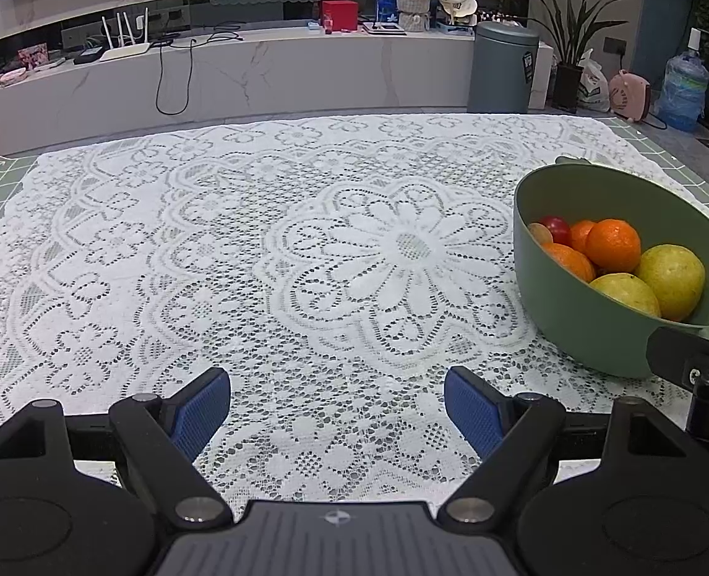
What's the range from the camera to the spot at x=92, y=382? 27.3 cm
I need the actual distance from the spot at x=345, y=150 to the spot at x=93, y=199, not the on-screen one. 30.2 cm
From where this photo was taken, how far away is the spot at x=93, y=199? 45.1 cm
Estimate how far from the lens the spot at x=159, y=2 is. 152.1 cm
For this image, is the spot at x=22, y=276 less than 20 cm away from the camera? No
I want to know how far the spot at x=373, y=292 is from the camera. 35.4 cm
